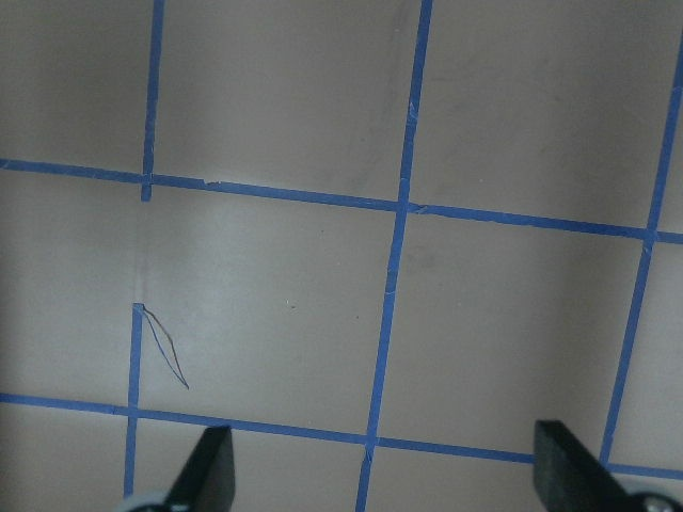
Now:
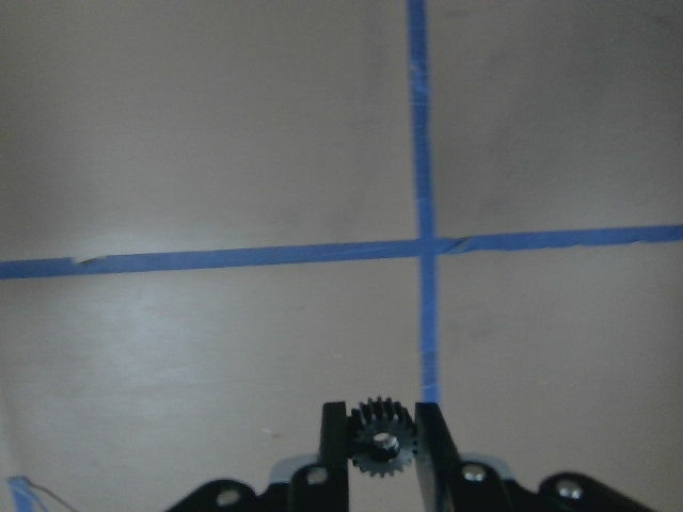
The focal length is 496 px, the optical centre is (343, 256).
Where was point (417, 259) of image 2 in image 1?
[395, 213]
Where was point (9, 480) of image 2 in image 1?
[133, 304]
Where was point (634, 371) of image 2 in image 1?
[521, 309]
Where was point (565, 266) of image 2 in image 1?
[483, 233]
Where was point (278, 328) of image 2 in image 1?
[308, 240]
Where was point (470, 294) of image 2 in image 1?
[423, 240]
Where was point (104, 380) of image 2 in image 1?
[203, 254]
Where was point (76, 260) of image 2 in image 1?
[205, 181]
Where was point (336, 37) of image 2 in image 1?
[368, 82]
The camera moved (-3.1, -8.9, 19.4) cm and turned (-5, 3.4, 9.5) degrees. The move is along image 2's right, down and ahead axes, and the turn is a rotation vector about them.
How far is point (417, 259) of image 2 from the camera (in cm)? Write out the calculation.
In image 1: (395, 213)
Lens distortion: small
Without the rotation = (395, 213) rotated by (5, -3.4, -9.5) degrees = (354, 164)
Disparity in y = 164 - 259 = -95 px
Pixels from centre = 164 - 256 = -92 px
Depth = (focal length × move down - pixels from centre × move ahead) / disparity = (496 × (-8.9) - (-92) × 19.4) / (-95) = (-4414.4 - (-1784.8)) / (-95) = -2629.6 / (-95) = 27.7 cm
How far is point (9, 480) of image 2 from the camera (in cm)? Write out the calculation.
In image 1: (133, 304)
Lens distortion: small
Without the rotation = (133, 304) rotated by (5, -3.4, -9.5) degrees = (107, 299)
Disparity in y = 299 - 480 = -181 px
Pixels from centre = 299 - 256 = 43 px
Depth = (focal length × move down - pixels from centre × move ahead) / disparity = (496 × (-8.9) - 43 × 19.4) / (-181) = (-4414.4 - 834.2) / (-181) = -5248.6 / (-181) = 29.0 cm
